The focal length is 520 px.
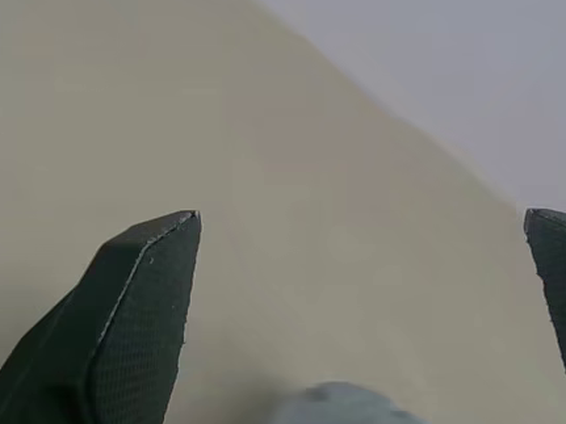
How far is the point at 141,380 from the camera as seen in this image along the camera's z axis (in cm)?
7.4

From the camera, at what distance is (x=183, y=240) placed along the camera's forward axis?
95 millimetres

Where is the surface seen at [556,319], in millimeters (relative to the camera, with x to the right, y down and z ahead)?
(48, 19, 89)

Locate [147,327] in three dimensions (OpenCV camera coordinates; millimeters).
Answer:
(-19, 17, 76)

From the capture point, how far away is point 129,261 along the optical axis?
0.239 feet

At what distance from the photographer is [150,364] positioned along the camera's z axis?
0.253 feet

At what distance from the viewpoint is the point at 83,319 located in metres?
0.065

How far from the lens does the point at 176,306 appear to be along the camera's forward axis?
9.2 cm

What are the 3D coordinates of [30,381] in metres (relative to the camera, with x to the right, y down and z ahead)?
(-0.028, 0.019, 0.060)

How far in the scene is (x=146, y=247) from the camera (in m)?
0.077

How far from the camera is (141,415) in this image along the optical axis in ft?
0.243

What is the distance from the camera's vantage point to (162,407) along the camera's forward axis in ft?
0.274
